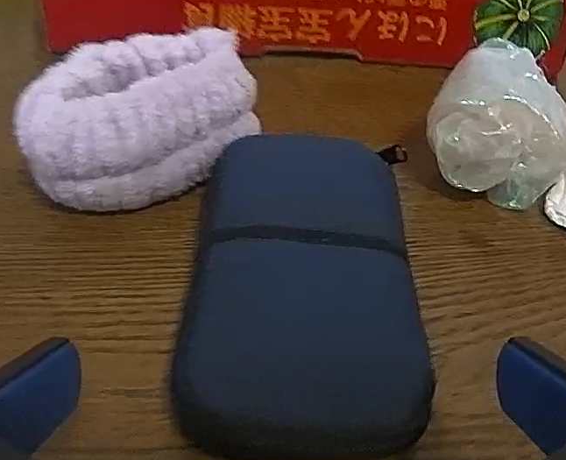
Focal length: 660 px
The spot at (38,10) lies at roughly 435mm from the camera.
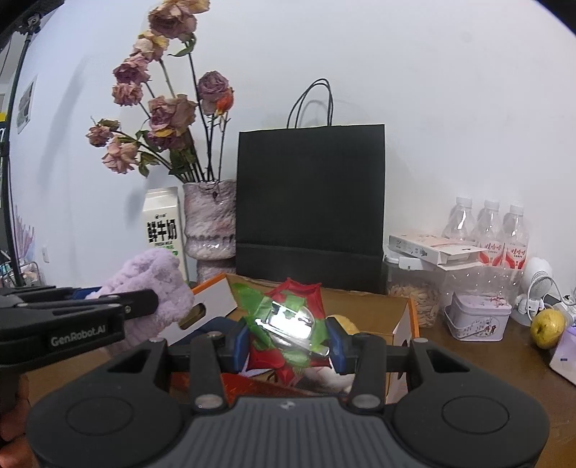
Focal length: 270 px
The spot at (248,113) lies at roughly 514mm from the camera.
